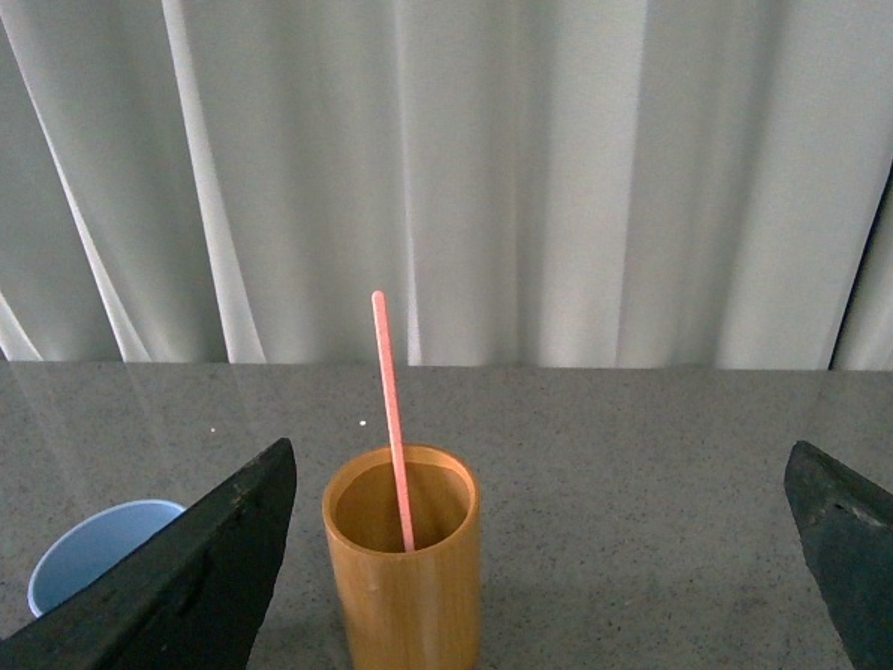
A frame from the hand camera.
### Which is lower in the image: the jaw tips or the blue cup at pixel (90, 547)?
The blue cup at pixel (90, 547) is lower in the image.

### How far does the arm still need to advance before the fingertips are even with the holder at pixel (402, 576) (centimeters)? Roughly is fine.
Something like 11 cm.

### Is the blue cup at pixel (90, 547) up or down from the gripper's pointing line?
The gripper should go down.

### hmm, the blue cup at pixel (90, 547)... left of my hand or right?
For the blue cup at pixel (90, 547), it's left.

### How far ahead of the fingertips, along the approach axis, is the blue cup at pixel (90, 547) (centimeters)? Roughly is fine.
15 cm along the approach axis.

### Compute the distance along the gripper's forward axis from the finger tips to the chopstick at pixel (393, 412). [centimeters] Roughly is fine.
Close to 19 cm.

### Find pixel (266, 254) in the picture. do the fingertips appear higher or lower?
In the picture, the fingertips appear lower than pixel (266, 254).

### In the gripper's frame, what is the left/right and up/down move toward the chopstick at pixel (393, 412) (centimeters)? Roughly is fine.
It's 6 cm left and 14 cm down.

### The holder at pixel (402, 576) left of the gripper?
Yes.

